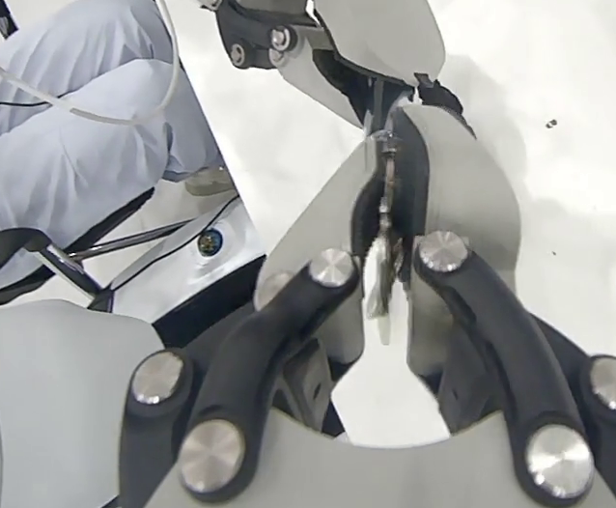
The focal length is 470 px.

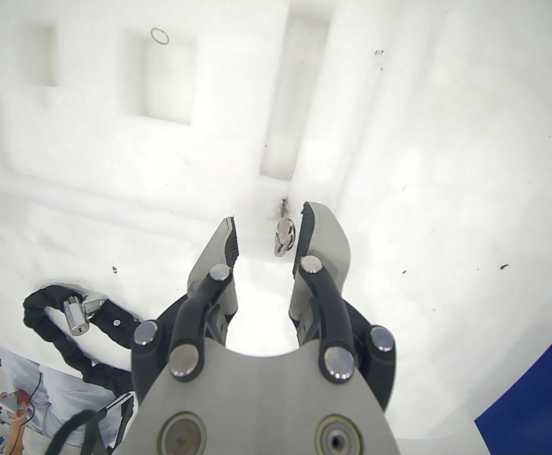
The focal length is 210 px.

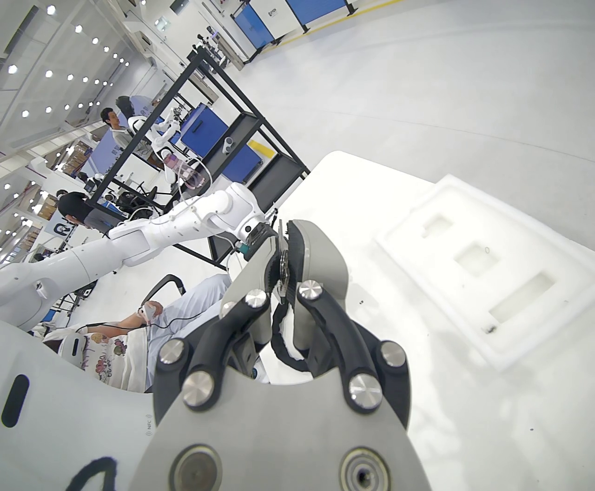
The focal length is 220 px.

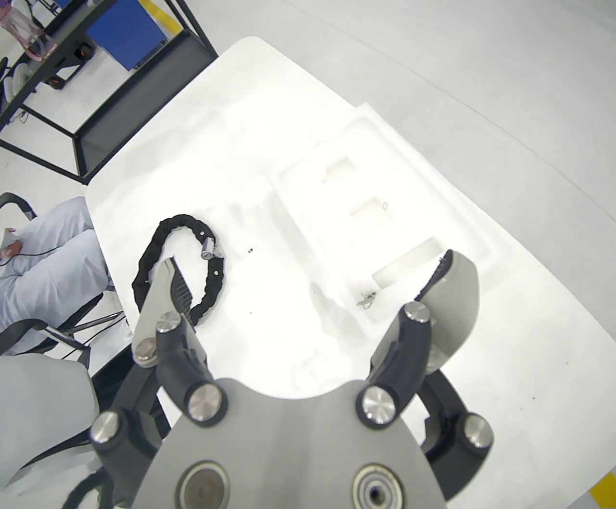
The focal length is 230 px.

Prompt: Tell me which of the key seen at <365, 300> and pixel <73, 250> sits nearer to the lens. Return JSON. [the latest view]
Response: {"answer": "key seen at <365, 300>"}

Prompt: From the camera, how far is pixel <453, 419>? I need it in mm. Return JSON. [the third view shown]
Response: {"answer_mm": 303}

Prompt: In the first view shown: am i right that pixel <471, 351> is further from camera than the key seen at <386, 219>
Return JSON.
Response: {"answer": false}

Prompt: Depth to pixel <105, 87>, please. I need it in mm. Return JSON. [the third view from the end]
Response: {"answer_mm": 131}

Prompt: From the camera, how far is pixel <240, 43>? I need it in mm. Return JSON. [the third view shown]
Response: {"answer_mm": 5109}

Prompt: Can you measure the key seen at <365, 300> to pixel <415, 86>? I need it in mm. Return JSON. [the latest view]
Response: {"answer_mm": 1246}

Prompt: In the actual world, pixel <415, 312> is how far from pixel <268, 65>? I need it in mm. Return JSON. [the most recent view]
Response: {"answer_mm": 602}

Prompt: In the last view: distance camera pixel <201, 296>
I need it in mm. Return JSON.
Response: {"answer_mm": 409}

